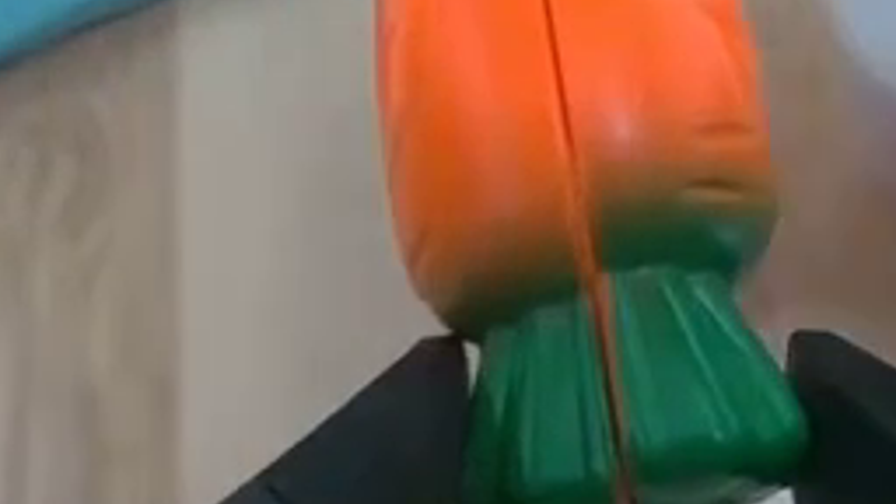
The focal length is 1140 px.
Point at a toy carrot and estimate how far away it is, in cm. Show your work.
Pixel: (568, 64)
Edges: (388, 152), (762, 98)
Size in pixels = sqrt((762 - 388)**2 + (152 - 98)**2) = 378 px
Actual size ~ 3.4 cm
Depth = focal length * actual size / size in pixels = 1140 * 3.4 / 378 = 10.3 cm
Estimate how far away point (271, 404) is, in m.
0.18
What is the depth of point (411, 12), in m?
0.10
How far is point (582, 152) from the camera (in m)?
0.10
